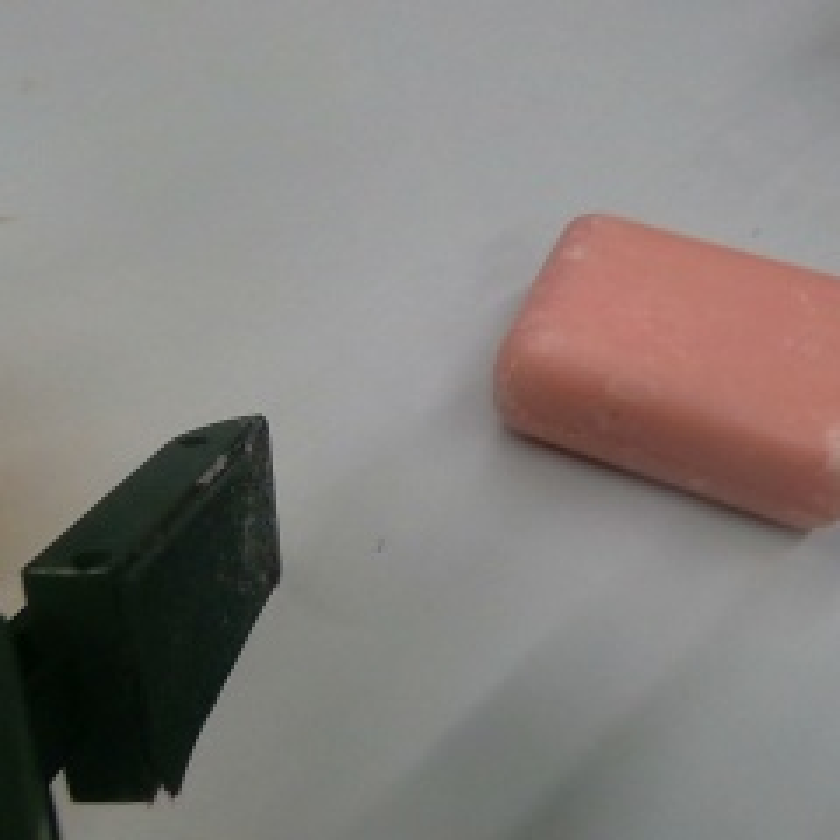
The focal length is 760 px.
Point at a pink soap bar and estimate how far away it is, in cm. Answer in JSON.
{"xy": [701, 369], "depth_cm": 14.9}
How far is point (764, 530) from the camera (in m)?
0.160
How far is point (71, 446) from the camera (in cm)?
17.0
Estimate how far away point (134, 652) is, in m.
0.063
